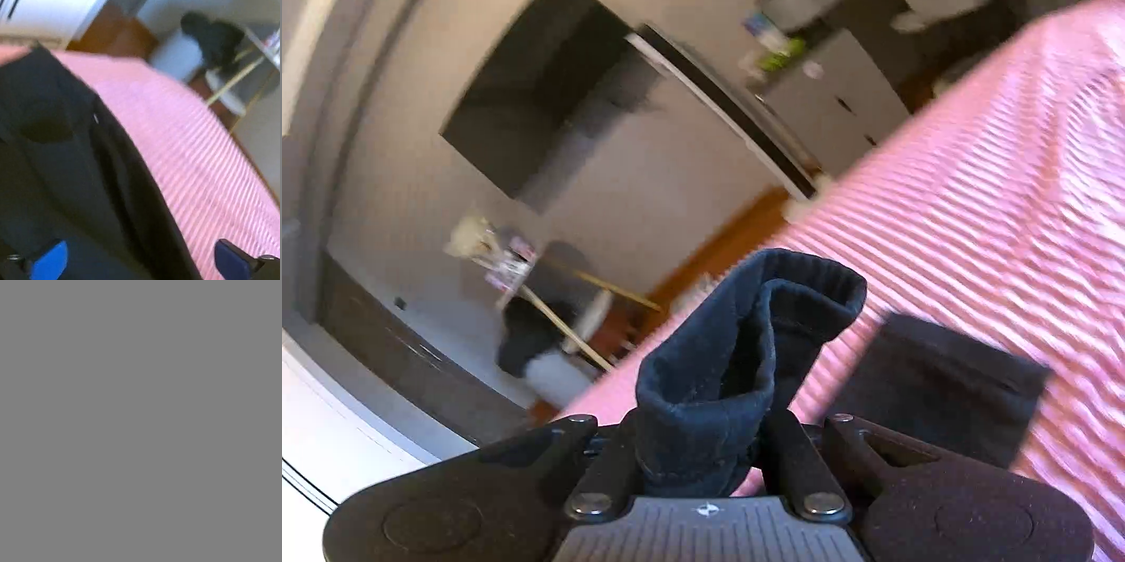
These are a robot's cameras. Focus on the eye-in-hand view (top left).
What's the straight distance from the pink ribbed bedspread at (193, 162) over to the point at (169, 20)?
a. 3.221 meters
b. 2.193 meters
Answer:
b
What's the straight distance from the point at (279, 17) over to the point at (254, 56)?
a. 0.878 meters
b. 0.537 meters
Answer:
b
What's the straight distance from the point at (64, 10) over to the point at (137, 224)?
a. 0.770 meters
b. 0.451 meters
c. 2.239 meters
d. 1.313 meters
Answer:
d
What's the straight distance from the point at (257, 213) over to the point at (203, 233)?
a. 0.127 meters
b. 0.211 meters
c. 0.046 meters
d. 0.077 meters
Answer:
b
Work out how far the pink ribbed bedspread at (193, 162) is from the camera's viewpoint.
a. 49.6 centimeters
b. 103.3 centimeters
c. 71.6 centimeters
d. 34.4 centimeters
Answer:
a
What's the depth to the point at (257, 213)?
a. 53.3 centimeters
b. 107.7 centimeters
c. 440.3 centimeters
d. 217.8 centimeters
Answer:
a
